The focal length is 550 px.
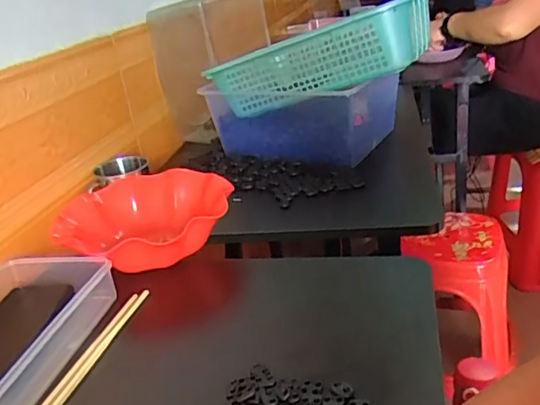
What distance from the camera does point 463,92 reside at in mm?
1429

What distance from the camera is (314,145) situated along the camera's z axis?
90.5cm

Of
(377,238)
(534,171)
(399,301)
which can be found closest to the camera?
(399,301)

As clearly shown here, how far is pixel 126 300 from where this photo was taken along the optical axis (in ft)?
2.108

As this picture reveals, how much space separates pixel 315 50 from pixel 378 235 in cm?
29.9

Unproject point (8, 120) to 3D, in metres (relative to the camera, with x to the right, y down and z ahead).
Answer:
(-0.333, -0.105, 0.720)

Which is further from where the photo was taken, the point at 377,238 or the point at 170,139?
the point at 170,139

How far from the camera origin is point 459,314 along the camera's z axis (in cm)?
154.7

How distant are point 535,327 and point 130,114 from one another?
1431 mm

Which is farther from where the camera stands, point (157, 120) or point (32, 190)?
point (157, 120)

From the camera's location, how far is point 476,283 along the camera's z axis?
1183mm

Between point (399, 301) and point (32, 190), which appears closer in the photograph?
point (399, 301)

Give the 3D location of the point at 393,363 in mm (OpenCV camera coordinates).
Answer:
(113, 147, 498)

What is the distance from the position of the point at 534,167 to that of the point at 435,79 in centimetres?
41.5

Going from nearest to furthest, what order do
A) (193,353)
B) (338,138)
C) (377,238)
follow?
(193,353) < (377,238) < (338,138)

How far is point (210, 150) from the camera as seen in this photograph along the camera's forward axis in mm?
1062

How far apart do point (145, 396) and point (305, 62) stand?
52.1 cm

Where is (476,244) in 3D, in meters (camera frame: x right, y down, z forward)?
(0.468, 0.095, 1.225)

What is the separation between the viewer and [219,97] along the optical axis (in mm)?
961

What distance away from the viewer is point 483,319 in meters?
1.233

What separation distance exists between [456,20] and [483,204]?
972 millimetres

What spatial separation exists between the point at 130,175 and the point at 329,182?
0.983 feet

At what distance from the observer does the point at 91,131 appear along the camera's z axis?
927mm
